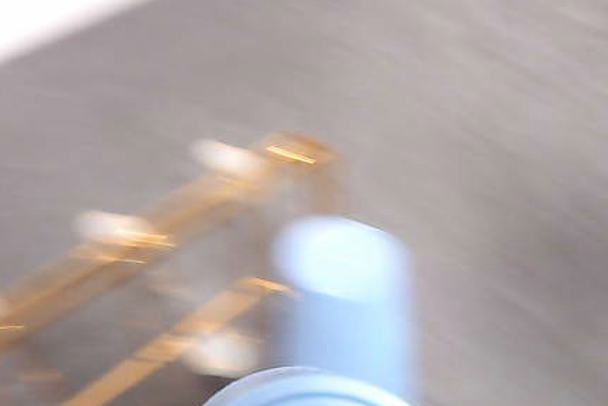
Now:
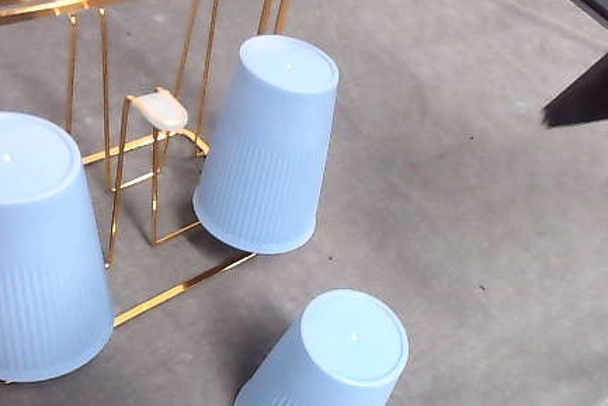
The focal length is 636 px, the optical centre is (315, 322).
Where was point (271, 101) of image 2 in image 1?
[322, 311]
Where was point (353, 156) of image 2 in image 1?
[445, 269]
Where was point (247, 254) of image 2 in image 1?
out of view
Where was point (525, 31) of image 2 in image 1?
out of view
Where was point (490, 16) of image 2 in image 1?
[588, 53]
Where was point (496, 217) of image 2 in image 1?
out of view
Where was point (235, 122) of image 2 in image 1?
[292, 327]
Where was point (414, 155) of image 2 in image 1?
[516, 251]
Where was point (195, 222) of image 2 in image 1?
hidden
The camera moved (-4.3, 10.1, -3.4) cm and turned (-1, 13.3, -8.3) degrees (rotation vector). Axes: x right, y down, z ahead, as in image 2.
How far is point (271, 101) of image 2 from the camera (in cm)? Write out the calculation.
Same point in image 1: (322, 311)
Lens distortion: small
With the camera's turn undone = (322, 311) rotated by (1, -13.3, 8.3) degrees = (175, 290)
Disparity in y = 290 - 101 = 189 px
Pixels from centre = 290 - 322 = -32 px
Depth = (focal length * move down - pixels from centre * move ahead) / disparity = (636 * 10.1 - (-32) * (-3.4)) / 189 = (6423.6 - 108.8) / 189 = 6314.8 / 189 = 33.4 cm
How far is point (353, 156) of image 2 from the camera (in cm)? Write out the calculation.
Same point in image 1: (445, 269)
Lens distortion: small
With the camera's turn undone = (445, 269) rotated by (1, -13.3, 8.3) degrees = (303, 267)
Disparity in y = 267 - 156 = 111 px
Pixels from centre = 267 - 322 = -55 px
Depth = (focal length * move down - pixels from centre * move ahead) / disparity = (636 * 10.1 - (-55) * (-3.4)) / 111 = (6423.6 - 187) / 111 = 6236.6 / 111 = 56.2 cm
